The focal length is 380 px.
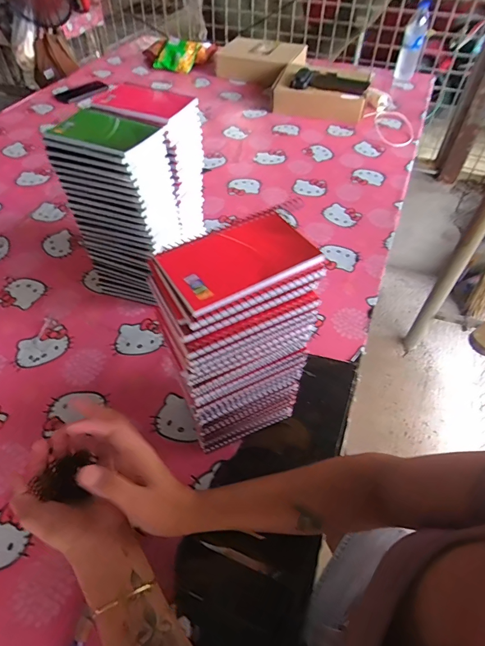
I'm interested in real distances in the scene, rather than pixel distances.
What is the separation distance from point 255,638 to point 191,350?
32.0cm

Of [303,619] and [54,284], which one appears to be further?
[54,284]

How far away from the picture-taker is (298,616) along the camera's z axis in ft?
1.32

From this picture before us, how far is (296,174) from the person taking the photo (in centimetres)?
98.2

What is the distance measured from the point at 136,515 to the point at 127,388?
261 millimetres

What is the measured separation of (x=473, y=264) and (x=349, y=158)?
135.8 centimetres

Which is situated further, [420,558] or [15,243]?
[15,243]

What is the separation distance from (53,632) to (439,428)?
1541 mm

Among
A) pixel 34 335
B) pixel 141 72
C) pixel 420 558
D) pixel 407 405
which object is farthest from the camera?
pixel 407 405

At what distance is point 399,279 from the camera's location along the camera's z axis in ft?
7.02

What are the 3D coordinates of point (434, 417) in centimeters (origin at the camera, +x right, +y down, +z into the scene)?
(81.0, 40.0, 159.0)

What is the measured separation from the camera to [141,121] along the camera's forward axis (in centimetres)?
50.5

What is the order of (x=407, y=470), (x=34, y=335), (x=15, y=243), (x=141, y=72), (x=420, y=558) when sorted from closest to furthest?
(x=420, y=558) < (x=407, y=470) < (x=34, y=335) < (x=15, y=243) < (x=141, y=72)

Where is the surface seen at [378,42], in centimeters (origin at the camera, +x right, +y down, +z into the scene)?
(60.1, -124.5, 166.8)

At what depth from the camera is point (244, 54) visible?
134.5cm

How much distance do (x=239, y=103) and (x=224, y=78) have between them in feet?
0.90

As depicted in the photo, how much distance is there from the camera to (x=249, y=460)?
0.51 m

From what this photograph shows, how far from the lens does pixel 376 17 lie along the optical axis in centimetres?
157.0

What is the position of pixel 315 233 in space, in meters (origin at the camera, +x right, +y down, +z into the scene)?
(0.156, -0.191, 0.802)

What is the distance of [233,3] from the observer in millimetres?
1512

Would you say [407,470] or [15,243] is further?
[15,243]

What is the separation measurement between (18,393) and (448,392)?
1676mm

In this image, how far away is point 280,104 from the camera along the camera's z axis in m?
1.19
